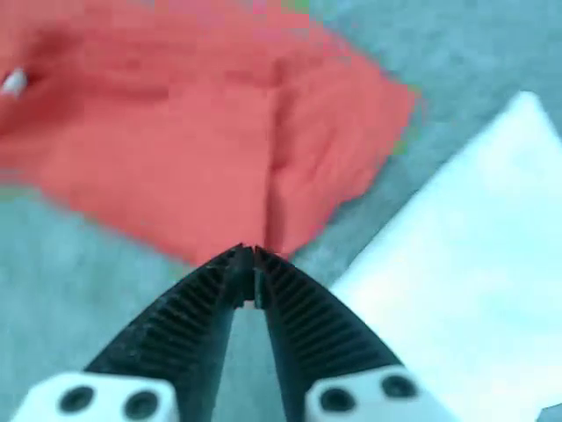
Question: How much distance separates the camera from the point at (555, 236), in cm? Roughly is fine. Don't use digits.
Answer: twenty centimetres

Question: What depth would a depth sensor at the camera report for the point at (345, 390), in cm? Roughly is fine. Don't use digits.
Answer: eight centimetres

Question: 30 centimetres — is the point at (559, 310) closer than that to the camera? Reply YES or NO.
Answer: YES

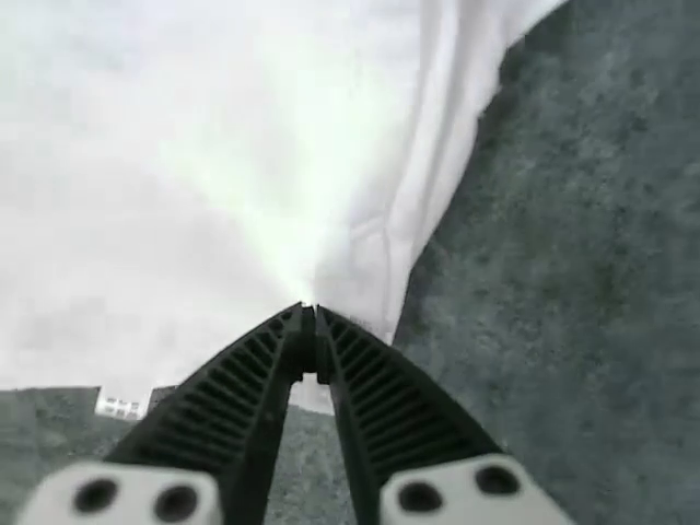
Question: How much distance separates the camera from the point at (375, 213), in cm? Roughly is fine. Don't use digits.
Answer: twelve centimetres

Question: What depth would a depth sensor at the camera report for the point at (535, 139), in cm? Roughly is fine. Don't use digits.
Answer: twelve centimetres

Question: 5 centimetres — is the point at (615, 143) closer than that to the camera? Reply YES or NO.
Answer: NO

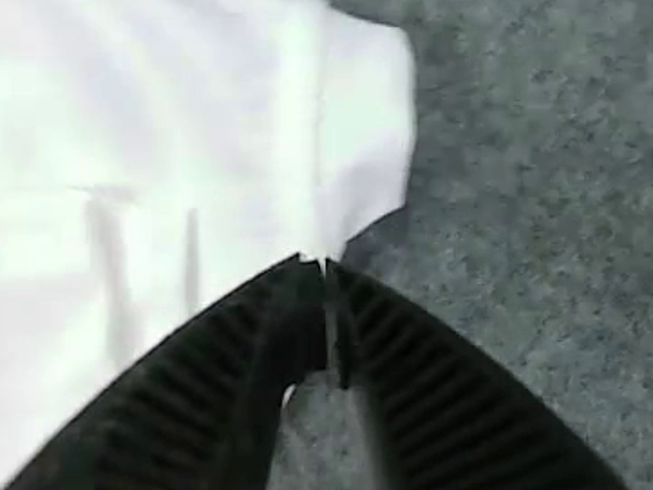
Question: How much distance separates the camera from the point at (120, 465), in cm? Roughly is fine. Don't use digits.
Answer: nine centimetres

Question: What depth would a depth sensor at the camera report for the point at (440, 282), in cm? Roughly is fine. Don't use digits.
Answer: twenty-one centimetres

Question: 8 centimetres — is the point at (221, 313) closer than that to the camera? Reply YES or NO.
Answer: NO

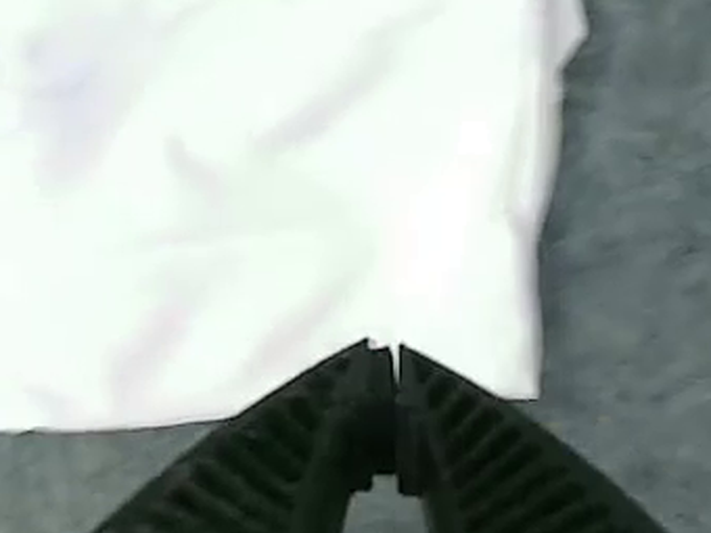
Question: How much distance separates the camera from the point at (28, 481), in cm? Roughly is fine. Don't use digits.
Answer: twenty-eight centimetres

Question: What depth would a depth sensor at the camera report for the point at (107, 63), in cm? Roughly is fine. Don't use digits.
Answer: twenty-six centimetres

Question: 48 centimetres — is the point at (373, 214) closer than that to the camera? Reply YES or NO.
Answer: YES

